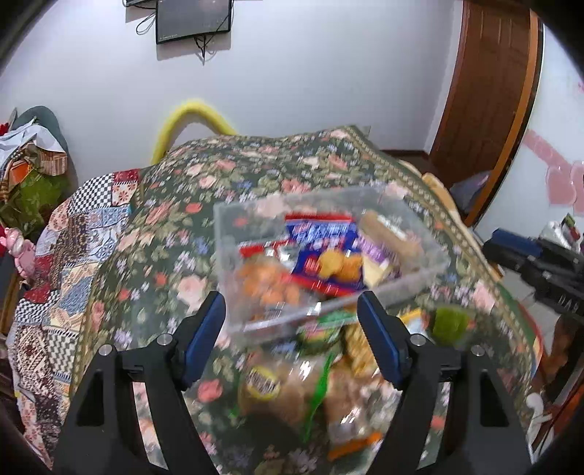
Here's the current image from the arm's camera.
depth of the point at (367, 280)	237 mm.
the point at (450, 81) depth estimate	1263 mm.
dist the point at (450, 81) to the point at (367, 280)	2216 mm.
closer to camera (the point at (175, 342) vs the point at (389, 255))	The point at (175, 342).
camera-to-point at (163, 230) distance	304 mm.
